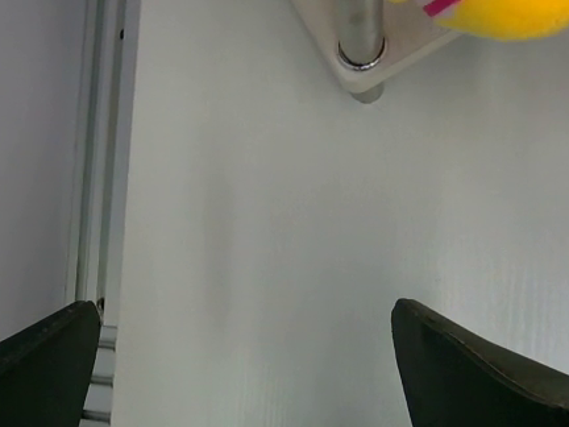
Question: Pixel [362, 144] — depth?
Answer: The distance from the camera to pixel [362, 144] is 37.3 centimeters.

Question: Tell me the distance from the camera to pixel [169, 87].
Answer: Pixel [169, 87] is at a depth of 40.8 centimeters.

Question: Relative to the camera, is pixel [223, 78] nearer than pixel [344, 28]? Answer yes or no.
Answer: No.

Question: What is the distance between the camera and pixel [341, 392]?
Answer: The camera sees pixel [341, 392] at a depth of 35.2 centimeters.

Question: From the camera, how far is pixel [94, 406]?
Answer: From the lens, pixel [94, 406] is about 40.0 centimeters away.

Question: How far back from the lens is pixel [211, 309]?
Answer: The photo places pixel [211, 309] at a depth of 37.7 centimeters.

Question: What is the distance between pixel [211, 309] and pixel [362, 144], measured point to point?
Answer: Pixel [211, 309] and pixel [362, 144] sit about 16.2 centimeters from each other.

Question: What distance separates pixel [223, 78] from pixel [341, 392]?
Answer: Pixel [223, 78] and pixel [341, 392] sit about 24.8 centimeters from each other.

